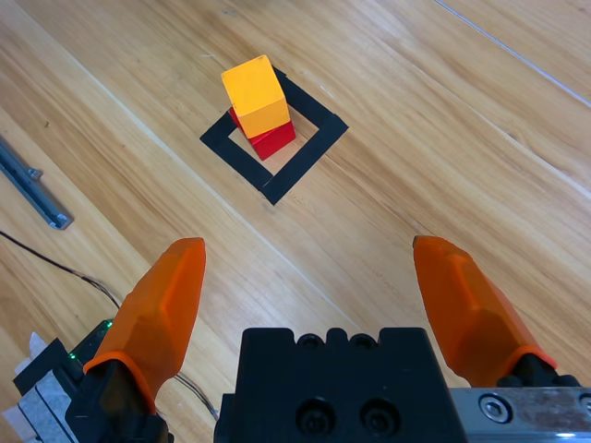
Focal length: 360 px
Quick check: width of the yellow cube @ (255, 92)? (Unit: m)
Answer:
Probably around 0.038 m.
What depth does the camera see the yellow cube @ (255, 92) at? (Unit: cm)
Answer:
About 26.9 cm.
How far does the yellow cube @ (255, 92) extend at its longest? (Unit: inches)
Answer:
2.1 in end to end.
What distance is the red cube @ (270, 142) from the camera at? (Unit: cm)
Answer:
About 31.9 cm from the camera.
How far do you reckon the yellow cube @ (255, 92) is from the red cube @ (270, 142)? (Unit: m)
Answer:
About 0.057 m, straight-line.
